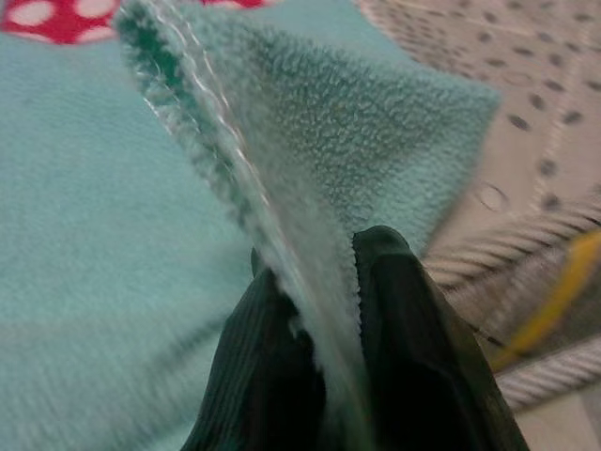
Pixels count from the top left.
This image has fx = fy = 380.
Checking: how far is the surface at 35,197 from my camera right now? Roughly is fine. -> 11 centimetres
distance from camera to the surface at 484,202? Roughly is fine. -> 11 centimetres
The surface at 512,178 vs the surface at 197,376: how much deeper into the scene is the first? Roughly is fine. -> 3 centimetres
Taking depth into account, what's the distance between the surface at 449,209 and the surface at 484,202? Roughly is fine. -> 1 centimetre
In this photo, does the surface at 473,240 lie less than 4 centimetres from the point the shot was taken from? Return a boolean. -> false
